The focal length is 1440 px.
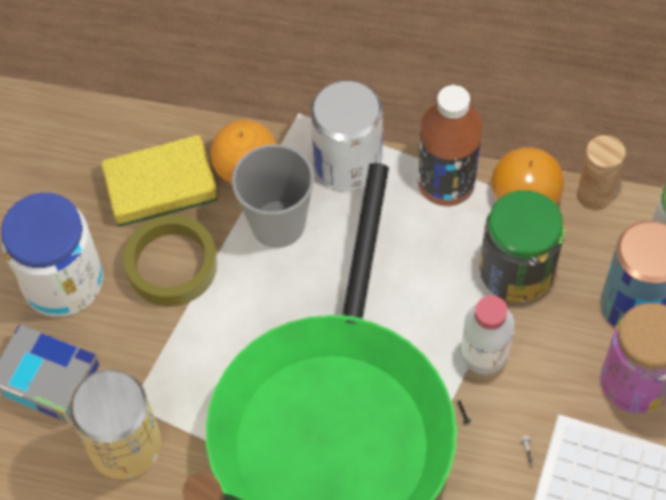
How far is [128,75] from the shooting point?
2.495 metres

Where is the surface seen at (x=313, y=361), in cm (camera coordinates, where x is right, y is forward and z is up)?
(-2.0, 146.8, -11.3)

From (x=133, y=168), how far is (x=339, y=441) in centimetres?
37.9

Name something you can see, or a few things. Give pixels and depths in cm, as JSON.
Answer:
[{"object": "cup", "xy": [275, 189], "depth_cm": 154.1}, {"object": "jar", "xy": [51, 254], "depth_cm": 140.1}, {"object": "bottle", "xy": [487, 336], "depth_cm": 139.6}, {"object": "can", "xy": [644, 269], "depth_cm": 137.8}]

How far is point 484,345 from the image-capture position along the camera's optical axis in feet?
4.605

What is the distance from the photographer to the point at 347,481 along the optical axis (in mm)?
1407

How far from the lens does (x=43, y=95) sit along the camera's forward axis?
5.378 ft

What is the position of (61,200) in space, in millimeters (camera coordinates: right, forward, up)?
(-272, 1430, 50)

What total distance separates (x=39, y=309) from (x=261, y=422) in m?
0.266

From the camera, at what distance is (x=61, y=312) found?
148.9 cm

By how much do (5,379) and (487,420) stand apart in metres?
0.484

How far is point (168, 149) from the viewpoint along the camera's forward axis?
5.143ft

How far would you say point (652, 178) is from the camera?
2371 millimetres

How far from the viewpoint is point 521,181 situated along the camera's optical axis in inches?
58.76
